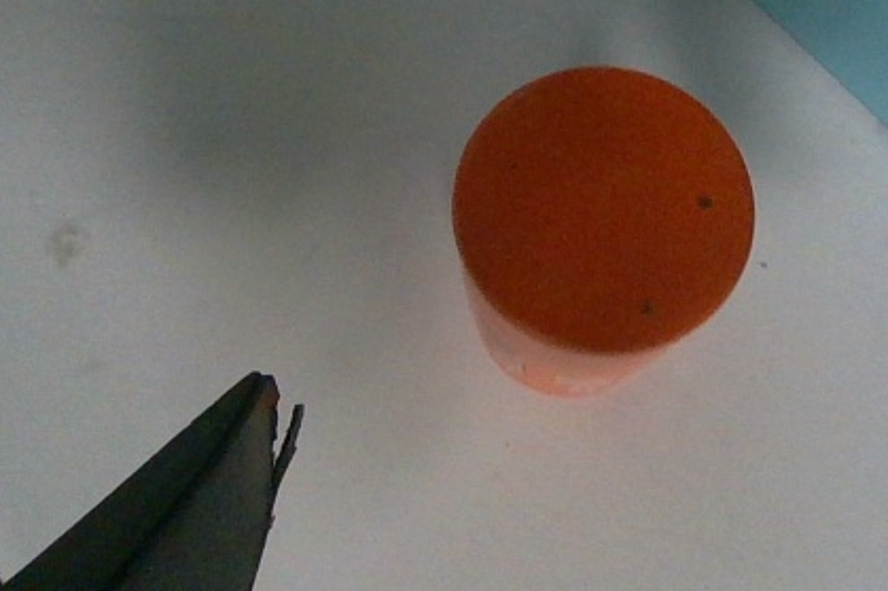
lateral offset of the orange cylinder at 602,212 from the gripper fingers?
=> 0.5 cm right
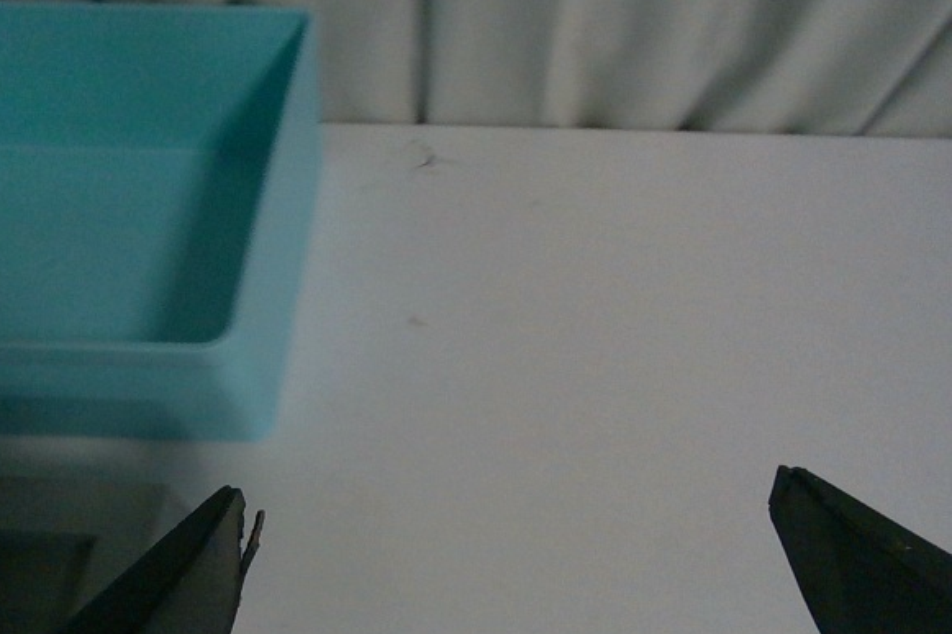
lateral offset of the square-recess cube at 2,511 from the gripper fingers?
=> 16.6 cm left
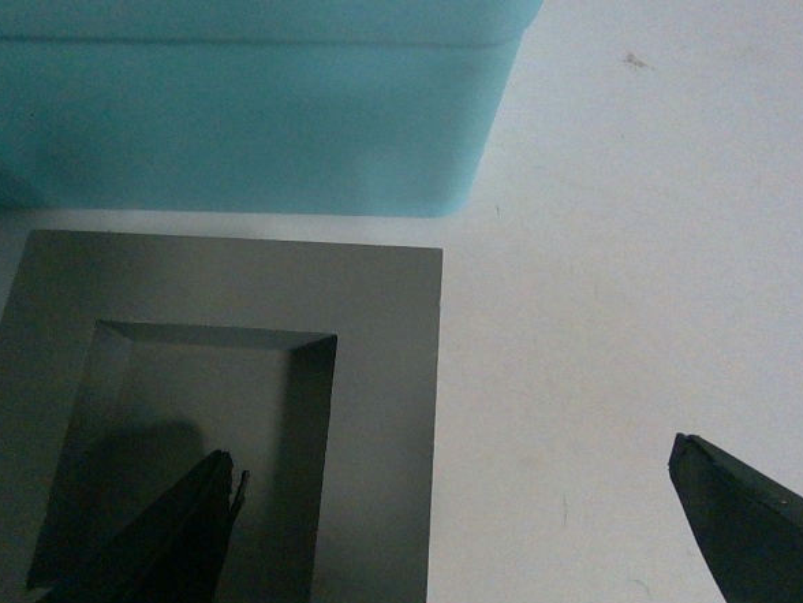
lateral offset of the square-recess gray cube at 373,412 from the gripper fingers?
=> 1.0 cm left
